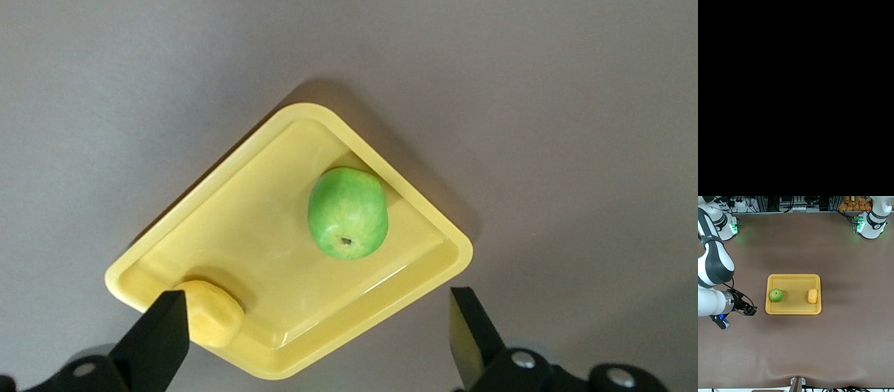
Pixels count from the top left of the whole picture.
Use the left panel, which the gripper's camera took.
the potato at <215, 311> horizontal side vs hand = Left
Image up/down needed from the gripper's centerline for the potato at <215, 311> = Down
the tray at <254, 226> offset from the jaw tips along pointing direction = 0.30 meters
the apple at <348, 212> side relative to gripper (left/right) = Right
